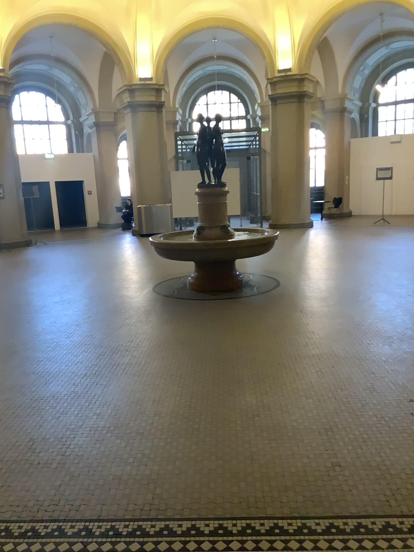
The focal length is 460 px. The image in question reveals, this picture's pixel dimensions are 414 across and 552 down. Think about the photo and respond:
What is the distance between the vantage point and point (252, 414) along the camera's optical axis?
3.06 m

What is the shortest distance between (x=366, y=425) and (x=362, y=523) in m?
0.86

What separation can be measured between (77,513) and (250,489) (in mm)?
844

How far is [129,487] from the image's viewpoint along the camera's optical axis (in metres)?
2.36

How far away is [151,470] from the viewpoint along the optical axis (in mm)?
2496

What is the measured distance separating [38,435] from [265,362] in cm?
190

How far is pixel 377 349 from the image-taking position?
407 centimetres

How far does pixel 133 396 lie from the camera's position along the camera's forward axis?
3393mm

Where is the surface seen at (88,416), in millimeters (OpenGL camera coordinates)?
(-802, -996, -3119)

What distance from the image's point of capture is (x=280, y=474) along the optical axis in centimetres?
241

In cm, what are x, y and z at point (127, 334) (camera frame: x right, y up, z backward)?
(-83, -68, -482)

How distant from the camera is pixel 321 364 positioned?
381 centimetres

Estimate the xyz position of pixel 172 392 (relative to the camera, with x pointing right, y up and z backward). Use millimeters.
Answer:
(-253, -922, -3443)

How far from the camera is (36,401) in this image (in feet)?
11.1

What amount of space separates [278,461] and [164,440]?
0.71 meters

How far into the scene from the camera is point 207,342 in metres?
4.48
